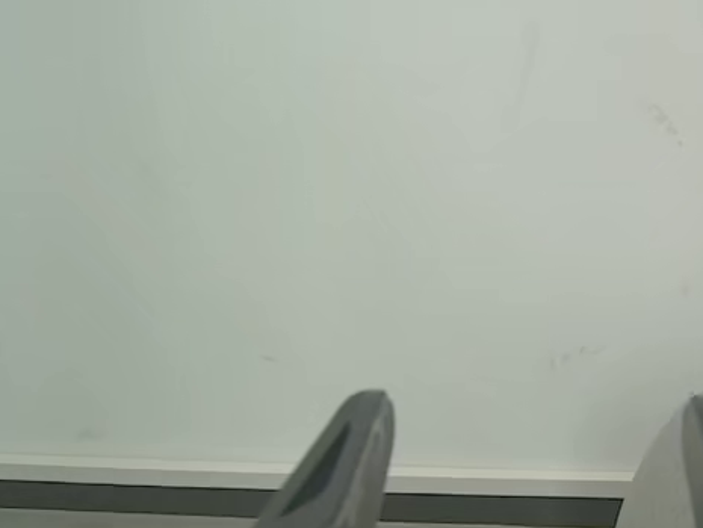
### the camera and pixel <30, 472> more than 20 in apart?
yes

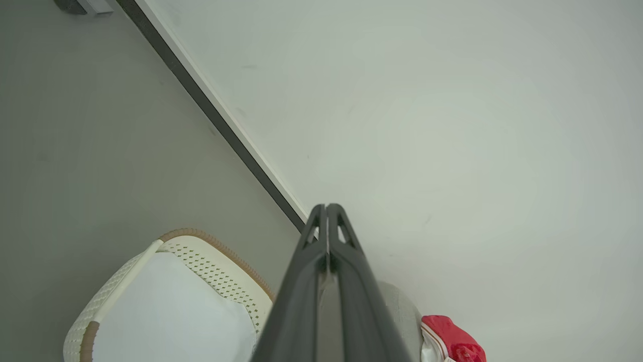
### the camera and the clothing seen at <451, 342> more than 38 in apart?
no

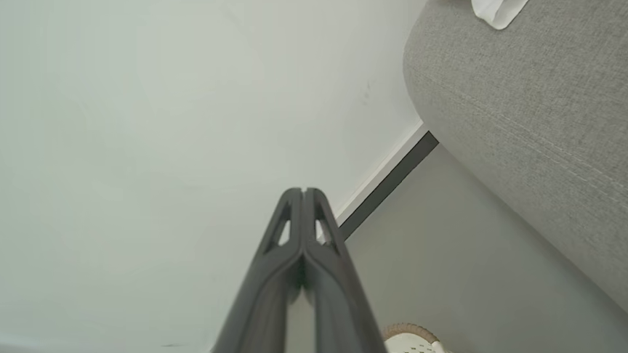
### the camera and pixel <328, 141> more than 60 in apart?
no

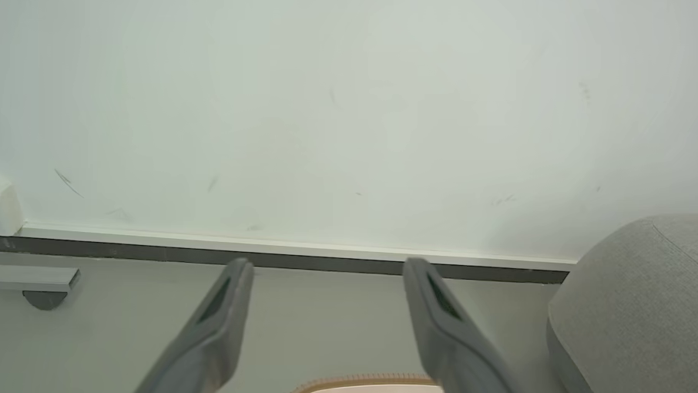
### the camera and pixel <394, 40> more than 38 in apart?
no

